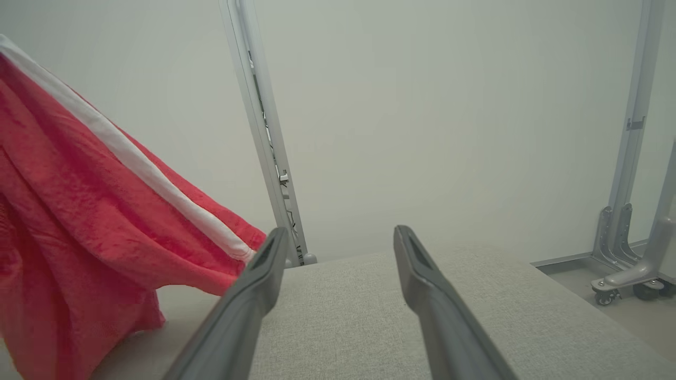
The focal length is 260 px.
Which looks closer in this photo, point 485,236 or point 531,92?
point 531,92

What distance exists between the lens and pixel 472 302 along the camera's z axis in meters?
0.317

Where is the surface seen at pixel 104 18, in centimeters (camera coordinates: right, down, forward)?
(-52.0, -43.0, 54.7)

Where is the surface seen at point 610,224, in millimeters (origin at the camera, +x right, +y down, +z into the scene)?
(861, 42, 791)

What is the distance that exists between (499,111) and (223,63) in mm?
702

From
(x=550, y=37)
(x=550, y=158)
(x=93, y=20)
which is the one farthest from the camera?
(x=550, y=158)

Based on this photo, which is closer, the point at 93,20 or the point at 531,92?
the point at 93,20

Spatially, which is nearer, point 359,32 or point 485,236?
point 359,32

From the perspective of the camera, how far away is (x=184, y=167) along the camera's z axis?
665 millimetres

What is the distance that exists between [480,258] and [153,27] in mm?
820

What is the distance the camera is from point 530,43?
0.628 m

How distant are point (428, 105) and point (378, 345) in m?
0.600

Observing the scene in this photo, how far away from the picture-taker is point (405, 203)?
0.749m

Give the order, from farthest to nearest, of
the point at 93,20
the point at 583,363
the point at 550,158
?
1. the point at 550,158
2. the point at 93,20
3. the point at 583,363

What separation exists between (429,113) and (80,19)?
838mm

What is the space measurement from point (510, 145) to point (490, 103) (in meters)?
0.134

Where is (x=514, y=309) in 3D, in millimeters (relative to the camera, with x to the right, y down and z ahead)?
(205, 115, 299)

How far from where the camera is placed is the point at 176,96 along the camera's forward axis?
2.007 ft

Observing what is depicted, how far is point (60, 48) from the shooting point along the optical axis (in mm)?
556

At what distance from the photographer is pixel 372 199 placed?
2.423ft

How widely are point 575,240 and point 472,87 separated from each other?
61.3cm

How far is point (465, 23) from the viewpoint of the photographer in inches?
23.92

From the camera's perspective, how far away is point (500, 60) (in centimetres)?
63.9
